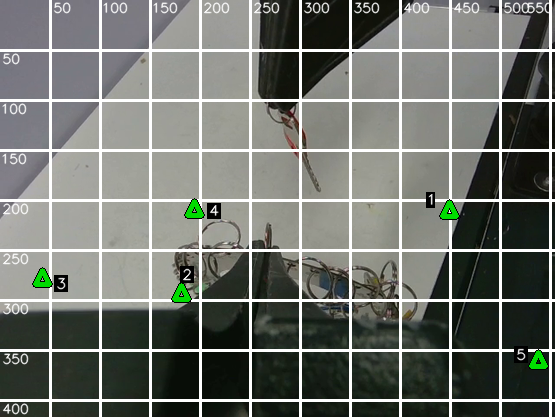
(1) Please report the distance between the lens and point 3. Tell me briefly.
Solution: 525 millimeters.
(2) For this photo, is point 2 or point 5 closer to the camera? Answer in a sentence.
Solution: Point 5 is closer.
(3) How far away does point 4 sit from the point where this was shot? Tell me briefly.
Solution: Roughly 520 millimeters from the viewpoint.
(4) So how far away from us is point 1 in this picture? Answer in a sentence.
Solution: Point 1 sits about 431 millimeters away.
